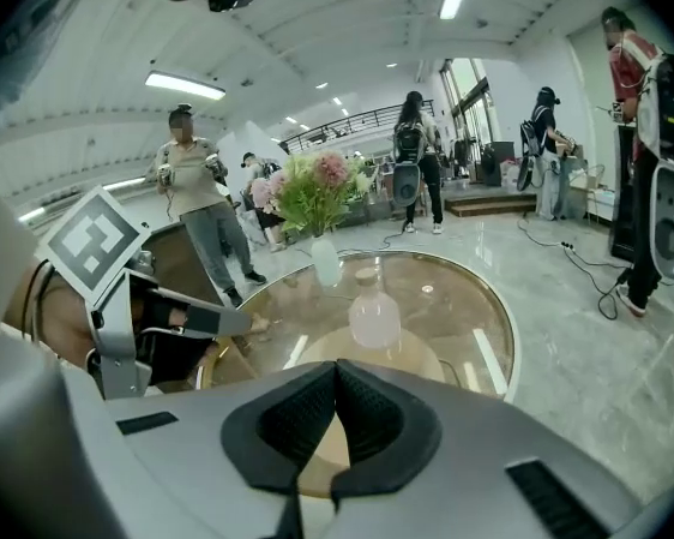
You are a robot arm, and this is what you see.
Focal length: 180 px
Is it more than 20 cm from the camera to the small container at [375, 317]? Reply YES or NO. YES
